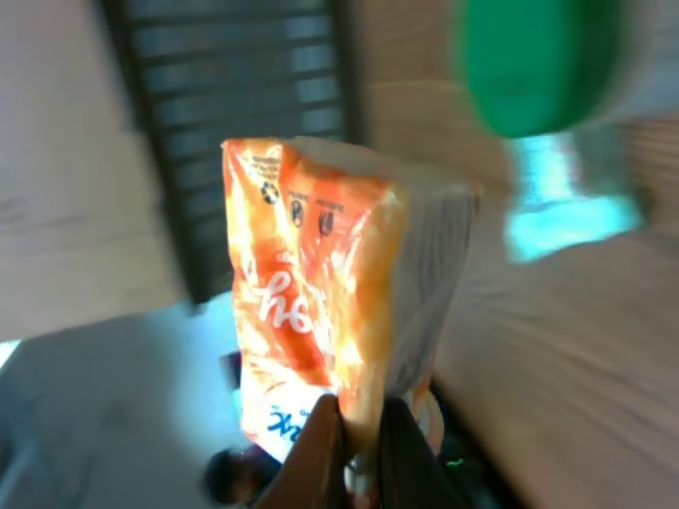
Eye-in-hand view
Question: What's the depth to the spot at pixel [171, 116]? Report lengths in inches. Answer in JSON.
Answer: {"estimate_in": 20.2}

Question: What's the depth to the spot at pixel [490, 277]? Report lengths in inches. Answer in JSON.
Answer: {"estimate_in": 14.8}

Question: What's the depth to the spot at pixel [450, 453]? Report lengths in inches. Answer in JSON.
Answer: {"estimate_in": 19.3}

